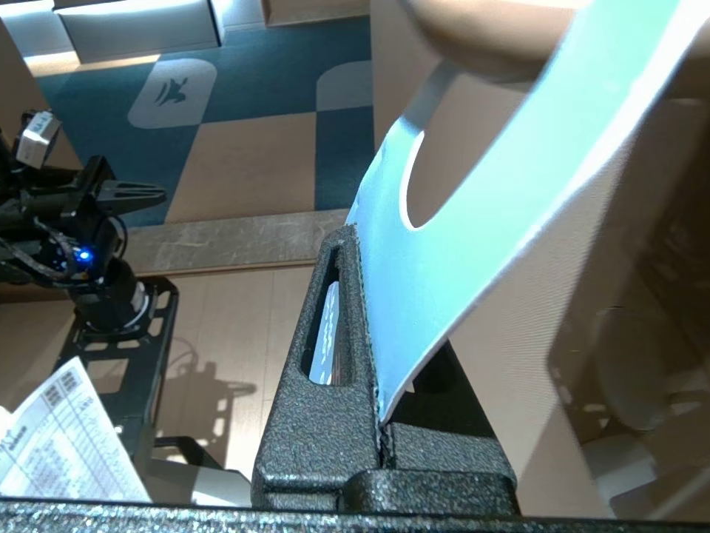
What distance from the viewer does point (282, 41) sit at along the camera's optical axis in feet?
9.086

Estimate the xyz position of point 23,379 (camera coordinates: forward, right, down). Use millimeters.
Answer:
(1261, -935, 318)

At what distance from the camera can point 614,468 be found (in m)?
0.163

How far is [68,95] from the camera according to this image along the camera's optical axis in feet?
8.536

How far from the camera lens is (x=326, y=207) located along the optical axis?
1.618 metres

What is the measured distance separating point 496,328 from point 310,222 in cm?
129.9

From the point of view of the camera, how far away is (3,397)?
1.225 m

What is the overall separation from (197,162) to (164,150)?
0.723 ft

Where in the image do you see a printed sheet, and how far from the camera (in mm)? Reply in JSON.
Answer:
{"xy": [53, 444], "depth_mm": 367}

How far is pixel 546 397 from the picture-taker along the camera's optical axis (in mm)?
239

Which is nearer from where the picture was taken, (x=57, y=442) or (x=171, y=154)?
(x=57, y=442)

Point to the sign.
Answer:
(475, 222)

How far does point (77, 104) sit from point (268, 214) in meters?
1.676

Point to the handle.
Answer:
(475,29)

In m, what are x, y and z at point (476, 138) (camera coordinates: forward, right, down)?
(0.325, 0.080, -0.085)

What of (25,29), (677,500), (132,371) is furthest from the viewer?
(25,29)

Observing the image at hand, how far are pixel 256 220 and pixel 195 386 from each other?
61.9cm

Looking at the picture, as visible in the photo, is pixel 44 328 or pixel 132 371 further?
pixel 44 328

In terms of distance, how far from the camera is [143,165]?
6.377ft

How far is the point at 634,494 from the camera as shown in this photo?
0.150 meters
